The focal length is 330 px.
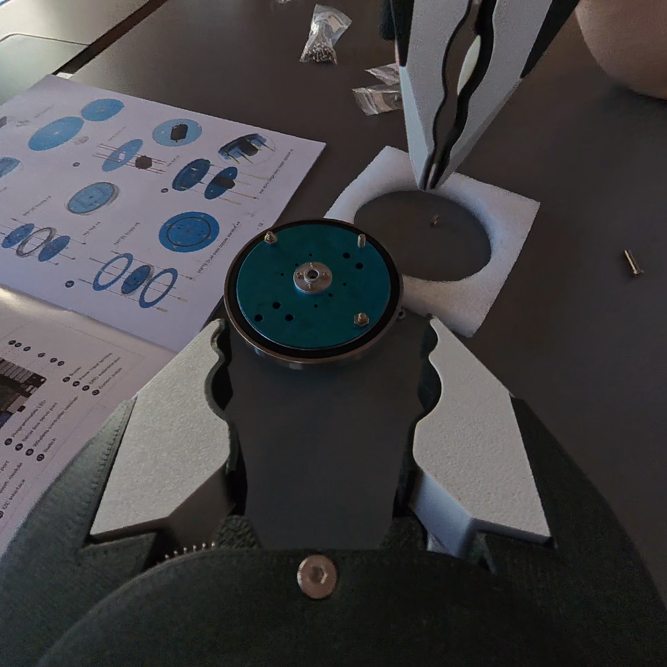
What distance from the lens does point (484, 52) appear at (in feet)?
0.58

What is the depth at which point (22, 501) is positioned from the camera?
0.424 ft

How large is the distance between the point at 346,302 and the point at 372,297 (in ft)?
0.05

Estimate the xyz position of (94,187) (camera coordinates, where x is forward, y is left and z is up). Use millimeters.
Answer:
(245, 177, 107)

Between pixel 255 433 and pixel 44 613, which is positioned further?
pixel 255 433

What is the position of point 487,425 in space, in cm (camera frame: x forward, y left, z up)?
(8.0, -3.8, -2.3)

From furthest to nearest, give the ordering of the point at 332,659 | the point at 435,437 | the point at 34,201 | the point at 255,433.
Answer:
the point at 34,201, the point at 255,433, the point at 435,437, the point at 332,659

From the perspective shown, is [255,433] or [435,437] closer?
[435,437]

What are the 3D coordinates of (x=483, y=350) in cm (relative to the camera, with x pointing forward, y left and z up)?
(18.7, -8.4, -1.0)

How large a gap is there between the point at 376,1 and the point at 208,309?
0.48 m

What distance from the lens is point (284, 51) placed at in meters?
0.36

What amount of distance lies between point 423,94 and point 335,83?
0.19 meters

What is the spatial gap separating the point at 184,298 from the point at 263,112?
206 millimetres

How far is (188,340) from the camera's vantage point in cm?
18.3

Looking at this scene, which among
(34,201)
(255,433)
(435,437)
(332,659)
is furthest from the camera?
(34,201)

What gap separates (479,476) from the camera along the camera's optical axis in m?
0.07

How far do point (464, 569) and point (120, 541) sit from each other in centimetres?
5.9

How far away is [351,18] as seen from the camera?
403mm

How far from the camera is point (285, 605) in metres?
0.04

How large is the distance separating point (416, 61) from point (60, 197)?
25.0 centimetres

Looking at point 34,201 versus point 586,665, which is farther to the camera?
point 34,201

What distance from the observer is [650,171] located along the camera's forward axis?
272 millimetres

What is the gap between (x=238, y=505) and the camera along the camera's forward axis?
13.8cm
